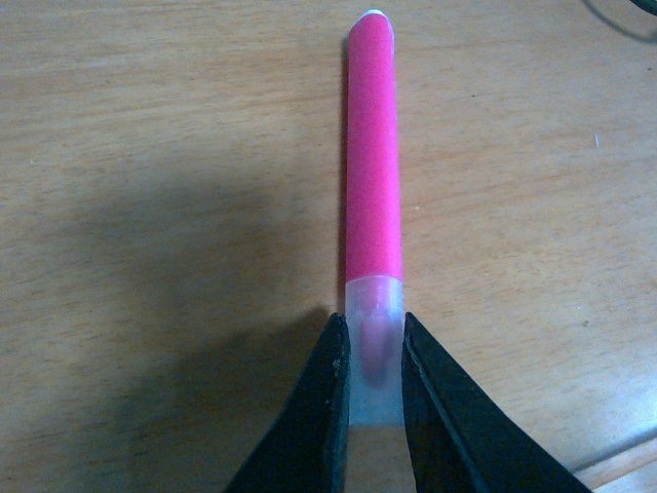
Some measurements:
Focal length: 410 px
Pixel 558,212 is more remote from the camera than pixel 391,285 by 37 millimetres.
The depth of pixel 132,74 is 130 millimetres.
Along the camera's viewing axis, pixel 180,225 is 114 millimetres out.
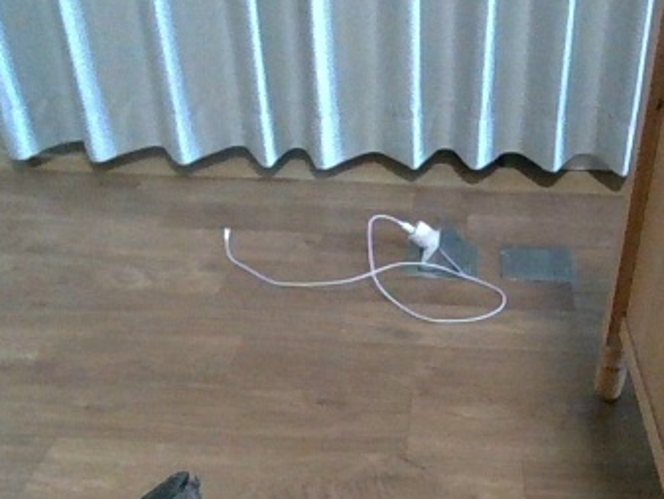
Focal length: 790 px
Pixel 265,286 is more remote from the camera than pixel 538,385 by 261 millimetres.
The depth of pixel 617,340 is 918 millimetres.
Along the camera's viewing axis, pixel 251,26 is 1514 millimetres out.
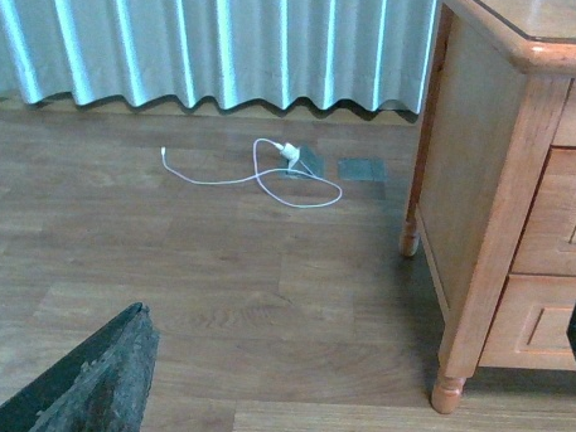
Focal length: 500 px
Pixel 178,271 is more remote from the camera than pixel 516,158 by 502 millimetres.
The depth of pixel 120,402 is 84 millimetres.
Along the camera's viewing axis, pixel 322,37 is 1465 millimetres out.
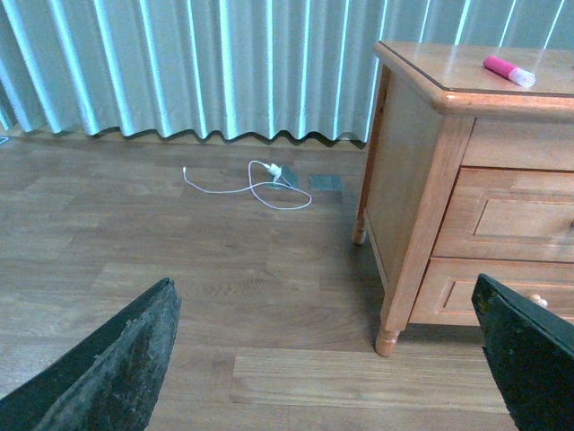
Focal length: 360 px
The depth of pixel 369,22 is 1320 millimetres.
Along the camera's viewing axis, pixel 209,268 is 908 millimetres out.
